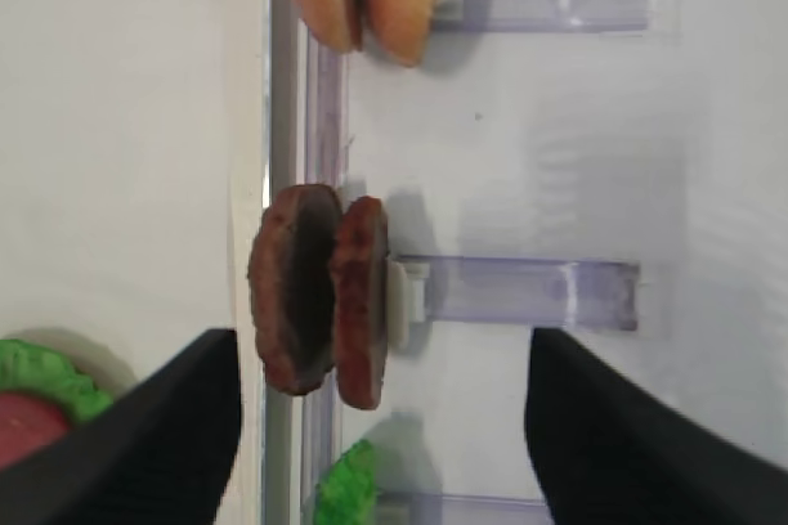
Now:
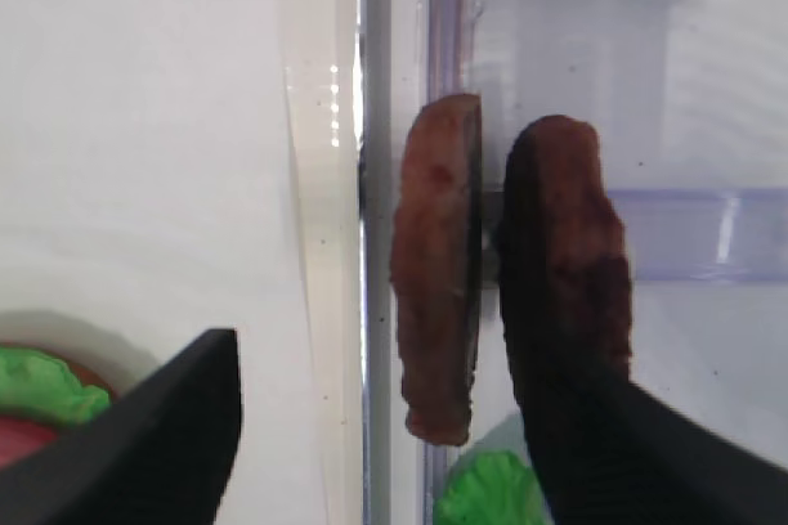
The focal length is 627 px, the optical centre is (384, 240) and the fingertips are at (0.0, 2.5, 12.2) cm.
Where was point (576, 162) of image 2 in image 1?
[356, 215]
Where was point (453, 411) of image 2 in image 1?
[285, 360]
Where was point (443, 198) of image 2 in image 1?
[276, 231]
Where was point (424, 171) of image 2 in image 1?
[270, 217]
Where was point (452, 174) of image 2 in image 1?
[284, 218]
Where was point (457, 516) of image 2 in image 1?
[334, 499]
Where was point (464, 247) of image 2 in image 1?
[288, 259]
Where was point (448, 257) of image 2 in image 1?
[276, 262]
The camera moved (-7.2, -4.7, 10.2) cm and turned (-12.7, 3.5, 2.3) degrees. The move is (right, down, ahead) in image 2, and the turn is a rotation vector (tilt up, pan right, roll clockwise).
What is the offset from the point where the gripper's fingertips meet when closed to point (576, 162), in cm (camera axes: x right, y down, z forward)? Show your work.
Match in image 1: (356, 215)
Lens distortion: small
Corrected for the turn = (356, 215) rotated by (12.7, -3.5, -2.3) degrees = (312, 74)
Parallax in x = 312 - 576 = -264 px
Pixels from centre = 312 - 384 = -72 px
Depth = (focal length * move right - pixels from centre * move ahead) / parallax = (627 * (-7.2) - (-72) * 10.2) / (-264) = (-4514.4 - (-734.4)) / (-264) = -3780 / (-264) = 14.3 cm
Right of the camera = (x - centre x) * depth / focal length = (576 - 384) * 14.3 / 627 = 4.4 cm
Down from the camera = (y - centre y) * depth / focal length = (162 - 240) * 14.3 / 627 = -1.8 cm
Offset = (right, down, depth) - fingertips = (4.4, -1.8, 14.3) - (0.0, 2.5, 12.2) = (4.4, -4.3, 2.1) cm
Would the fingertips close on that exact spot? no
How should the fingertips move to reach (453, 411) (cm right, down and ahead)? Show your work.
Match in image 1: (285, 360)
Lens distortion: small
Corrected for the turn = (285, 360) rotated by (12.7, -3.5, -2.3) degrees = (249, 225)
Parallax in x = 249 - 453 = -204 px
Pixels from centre = 249 - 384 = -135 px
Depth = (focal length * move right - pixels from centre * move ahead) / parallax = (627 * (-7.2) - (-135) * 10.2) / (-204) = (-4514.4 - (-1377)) / (-204) = -3137.4 / (-204) = 15.4 cm
Right of the camera = (x - centre x) * depth / focal length = (453 - 384) * 15.4 / 627 = 1.7 cm
Down from the camera = (y - centre y) * depth / focal length = (411 - 240) * 15.4 / 627 = 4.2 cm
Offset = (right, down, depth) - fingertips = (1.7, 4.2, 15.4) - (0.0, 2.5, 12.2) = (1.7, 1.7, 3.2) cm
Would the fingertips close on that exact spot? no
